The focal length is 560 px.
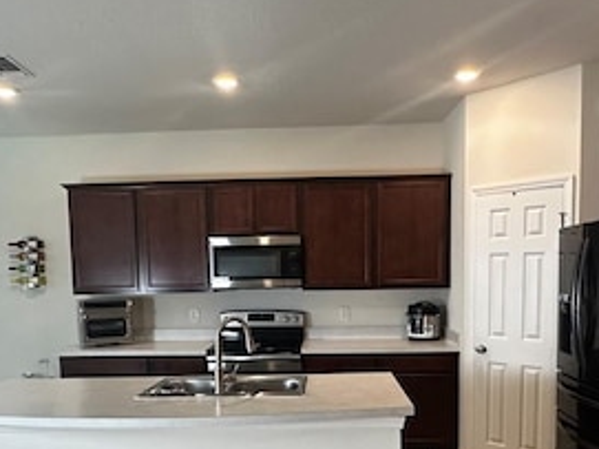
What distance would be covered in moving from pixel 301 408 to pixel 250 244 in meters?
2.39

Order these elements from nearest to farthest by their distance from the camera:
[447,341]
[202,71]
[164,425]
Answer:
1. [164,425]
2. [202,71]
3. [447,341]

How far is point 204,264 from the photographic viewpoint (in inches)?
182

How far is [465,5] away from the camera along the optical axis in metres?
2.76

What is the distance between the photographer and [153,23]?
9.60 ft

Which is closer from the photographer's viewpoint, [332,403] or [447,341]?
[332,403]

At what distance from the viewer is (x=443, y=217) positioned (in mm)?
4514

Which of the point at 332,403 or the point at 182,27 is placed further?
the point at 182,27

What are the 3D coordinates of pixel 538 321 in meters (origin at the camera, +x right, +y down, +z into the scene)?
(1.55, 0.66, 3.55)

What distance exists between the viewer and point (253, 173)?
494 cm

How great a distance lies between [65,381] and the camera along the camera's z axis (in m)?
2.90

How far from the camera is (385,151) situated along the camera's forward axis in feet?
16.1

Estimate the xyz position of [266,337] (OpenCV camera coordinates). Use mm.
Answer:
(-267, 949, 4416)

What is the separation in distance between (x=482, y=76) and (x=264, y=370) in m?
2.54

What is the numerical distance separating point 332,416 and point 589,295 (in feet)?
5.27

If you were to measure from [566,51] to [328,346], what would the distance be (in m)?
2.52

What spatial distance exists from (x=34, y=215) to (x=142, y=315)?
1.29 metres

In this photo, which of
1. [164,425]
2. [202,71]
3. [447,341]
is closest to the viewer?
[164,425]

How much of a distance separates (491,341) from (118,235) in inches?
121

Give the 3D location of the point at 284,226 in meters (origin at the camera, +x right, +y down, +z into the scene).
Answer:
(-0.12, 0.07, 4.61)

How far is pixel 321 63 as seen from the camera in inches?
137

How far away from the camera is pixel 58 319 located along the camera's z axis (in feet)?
16.2
